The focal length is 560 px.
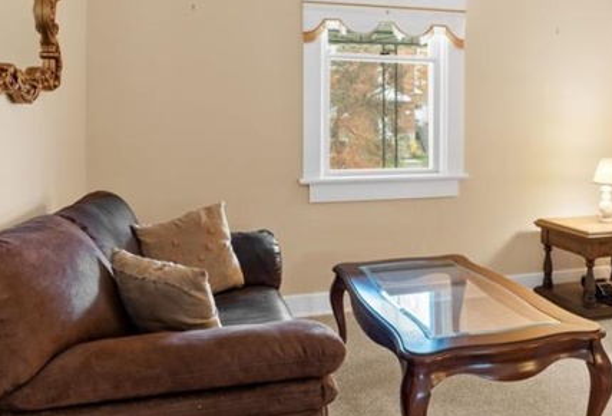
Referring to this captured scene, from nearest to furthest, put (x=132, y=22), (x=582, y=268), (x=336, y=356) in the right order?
(x=336, y=356) < (x=132, y=22) < (x=582, y=268)

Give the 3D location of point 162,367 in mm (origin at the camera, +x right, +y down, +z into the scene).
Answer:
(-317, 358, 1409)

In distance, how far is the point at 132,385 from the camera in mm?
1398

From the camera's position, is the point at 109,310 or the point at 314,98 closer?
the point at 109,310

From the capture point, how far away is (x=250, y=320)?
226cm

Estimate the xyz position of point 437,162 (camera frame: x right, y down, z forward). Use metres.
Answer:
(0.93, -0.32, 3.80)

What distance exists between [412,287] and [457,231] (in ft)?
4.40

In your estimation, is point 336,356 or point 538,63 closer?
point 336,356

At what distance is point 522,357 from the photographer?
6.13 ft

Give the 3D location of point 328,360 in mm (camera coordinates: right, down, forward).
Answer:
(67, 371, 1456)

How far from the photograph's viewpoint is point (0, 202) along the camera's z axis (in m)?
2.09

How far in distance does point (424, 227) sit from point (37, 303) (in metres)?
2.76

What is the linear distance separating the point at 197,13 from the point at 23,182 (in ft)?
5.09

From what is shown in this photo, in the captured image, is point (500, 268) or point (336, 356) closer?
point (336, 356)

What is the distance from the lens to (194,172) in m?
3.51

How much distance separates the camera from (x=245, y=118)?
3.51 m

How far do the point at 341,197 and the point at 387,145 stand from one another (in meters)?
0.50

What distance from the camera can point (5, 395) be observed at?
1.36m

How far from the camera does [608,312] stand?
3.38 m

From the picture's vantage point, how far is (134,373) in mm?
1400

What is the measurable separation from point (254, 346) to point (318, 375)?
177 millimetres

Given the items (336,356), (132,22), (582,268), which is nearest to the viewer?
(336,356)

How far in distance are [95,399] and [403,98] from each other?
9.47 feet
